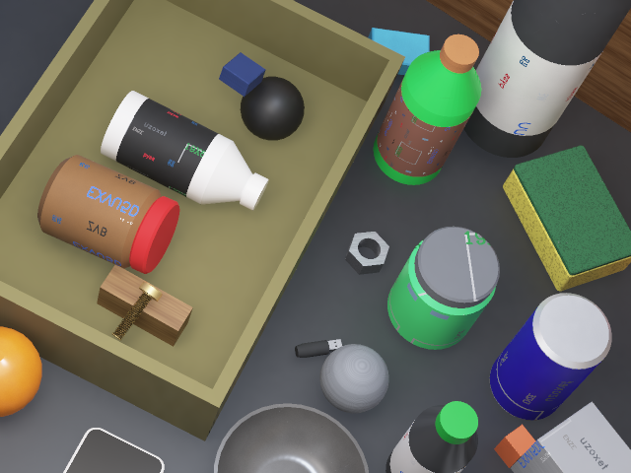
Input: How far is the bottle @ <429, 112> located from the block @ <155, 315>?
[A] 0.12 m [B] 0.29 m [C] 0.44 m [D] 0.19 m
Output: [B]
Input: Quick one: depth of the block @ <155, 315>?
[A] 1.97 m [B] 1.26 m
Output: [B]
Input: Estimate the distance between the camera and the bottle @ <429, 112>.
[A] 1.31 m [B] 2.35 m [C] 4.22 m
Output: [A]
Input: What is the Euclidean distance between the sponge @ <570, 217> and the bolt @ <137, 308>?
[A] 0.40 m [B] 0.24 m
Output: [A]
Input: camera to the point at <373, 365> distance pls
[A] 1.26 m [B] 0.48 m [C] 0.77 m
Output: [A]
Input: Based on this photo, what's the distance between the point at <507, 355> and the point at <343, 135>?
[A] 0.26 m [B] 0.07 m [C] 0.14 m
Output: [A]
